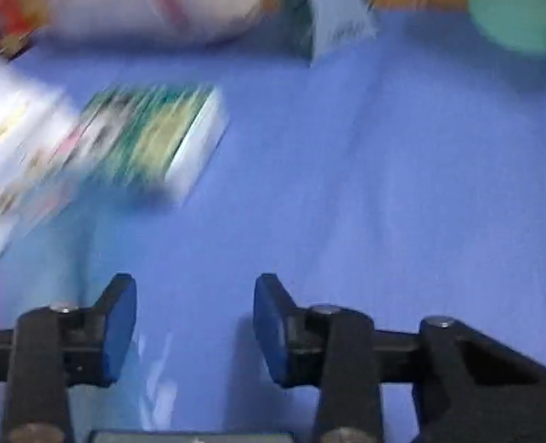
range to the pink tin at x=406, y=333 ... not in the image
more remote of the spot at pixel x=336, y=139 and the spot at pixel x=351, y=405 ... the spot at pixel x=336, y=139
the spot at pixel x=157, y=198 to the spot at pixel x=249, y=88 straight line ... 8.1 cm
